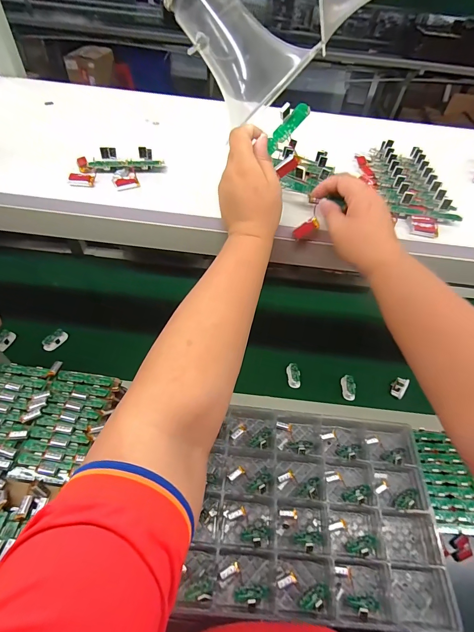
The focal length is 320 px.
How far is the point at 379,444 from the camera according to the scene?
0.649 m

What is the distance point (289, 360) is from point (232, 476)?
0.316 meters

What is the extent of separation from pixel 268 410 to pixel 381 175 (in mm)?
451

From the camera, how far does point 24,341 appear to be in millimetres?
816

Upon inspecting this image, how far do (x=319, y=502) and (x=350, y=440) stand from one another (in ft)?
0.457

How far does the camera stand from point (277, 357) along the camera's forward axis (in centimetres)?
80.4

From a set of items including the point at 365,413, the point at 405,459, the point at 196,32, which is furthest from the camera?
the point at 365,413

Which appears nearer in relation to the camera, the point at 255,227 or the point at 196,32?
the point at 255,227

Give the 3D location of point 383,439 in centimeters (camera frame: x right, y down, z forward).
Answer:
(30.1, 25.3, 66.1)

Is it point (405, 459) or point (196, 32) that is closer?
point (196, 32)

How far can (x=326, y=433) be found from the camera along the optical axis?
642mm

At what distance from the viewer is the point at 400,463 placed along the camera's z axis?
61.6 cm

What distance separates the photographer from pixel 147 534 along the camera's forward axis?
7.71 inches

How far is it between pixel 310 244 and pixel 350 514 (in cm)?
48.0

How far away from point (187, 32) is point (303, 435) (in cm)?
68.9

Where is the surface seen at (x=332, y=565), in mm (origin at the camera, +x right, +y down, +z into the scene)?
(146, 384, 496)

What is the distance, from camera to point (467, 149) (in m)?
0.518

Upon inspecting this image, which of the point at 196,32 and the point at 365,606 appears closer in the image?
the point at 196,32

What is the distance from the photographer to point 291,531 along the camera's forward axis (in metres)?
0.543

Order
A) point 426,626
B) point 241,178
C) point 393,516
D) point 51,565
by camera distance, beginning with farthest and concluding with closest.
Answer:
point 393,516 > point 426,626 > point 241,178 > point 51,565

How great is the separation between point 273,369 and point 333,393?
0.501 feet

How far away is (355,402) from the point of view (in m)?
0.763

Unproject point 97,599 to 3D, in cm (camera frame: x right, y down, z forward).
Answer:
(-7.4, 15.0, 17.1)
